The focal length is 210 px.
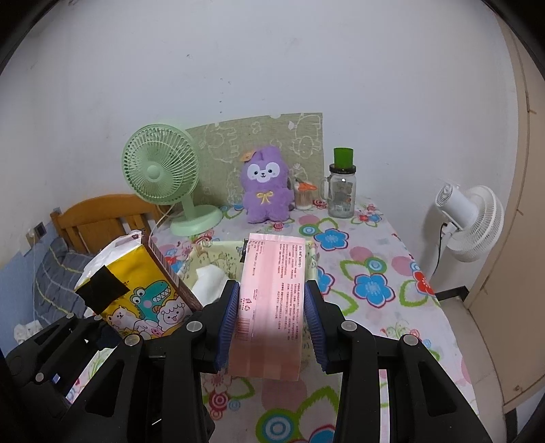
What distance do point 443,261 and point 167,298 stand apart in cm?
119.5

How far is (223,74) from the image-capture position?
48.3cm

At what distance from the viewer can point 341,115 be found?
53.4 centimetres

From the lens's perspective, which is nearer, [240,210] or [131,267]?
[131,267]

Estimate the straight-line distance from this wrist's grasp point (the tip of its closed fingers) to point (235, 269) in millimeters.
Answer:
234

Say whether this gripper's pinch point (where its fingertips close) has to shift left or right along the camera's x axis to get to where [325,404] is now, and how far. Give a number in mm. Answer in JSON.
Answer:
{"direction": "right", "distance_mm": 66}

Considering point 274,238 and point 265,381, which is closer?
point 274,238

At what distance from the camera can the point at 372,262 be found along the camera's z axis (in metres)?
0.39

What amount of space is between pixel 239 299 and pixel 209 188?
63.3cm

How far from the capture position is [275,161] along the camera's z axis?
1.875ft

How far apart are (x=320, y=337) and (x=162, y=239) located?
599 millimetres

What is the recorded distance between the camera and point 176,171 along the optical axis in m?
0.44

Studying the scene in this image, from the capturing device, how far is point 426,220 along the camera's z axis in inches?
27.04

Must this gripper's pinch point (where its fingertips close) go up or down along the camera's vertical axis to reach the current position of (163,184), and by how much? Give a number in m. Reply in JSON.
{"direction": "up", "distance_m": 0.154}

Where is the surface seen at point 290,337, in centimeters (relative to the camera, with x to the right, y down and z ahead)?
(1.1, 5.8, 10.5)

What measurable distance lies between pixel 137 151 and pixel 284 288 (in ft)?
1.59

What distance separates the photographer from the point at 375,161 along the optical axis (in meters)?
0.60

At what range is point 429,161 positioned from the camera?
56.4 cm

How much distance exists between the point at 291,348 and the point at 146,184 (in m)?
0.50

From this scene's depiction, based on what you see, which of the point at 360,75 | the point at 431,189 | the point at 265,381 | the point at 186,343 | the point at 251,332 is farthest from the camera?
the point at 431,189

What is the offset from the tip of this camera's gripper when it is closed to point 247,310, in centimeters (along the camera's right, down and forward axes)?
(-1.4, 0.7, -1.7)

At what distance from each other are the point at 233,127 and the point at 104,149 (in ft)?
1.82

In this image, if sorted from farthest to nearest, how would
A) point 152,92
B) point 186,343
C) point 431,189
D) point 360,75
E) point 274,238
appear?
point 431,189, point 152,92, point 360,75, point 274,238, point 186,343

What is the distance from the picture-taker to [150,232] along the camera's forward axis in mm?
780

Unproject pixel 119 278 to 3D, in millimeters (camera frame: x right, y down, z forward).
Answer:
(-70, 21, 78)

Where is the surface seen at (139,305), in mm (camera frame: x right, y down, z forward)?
(-66, 36, 87)

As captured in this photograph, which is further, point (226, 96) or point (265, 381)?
point (226, 96)
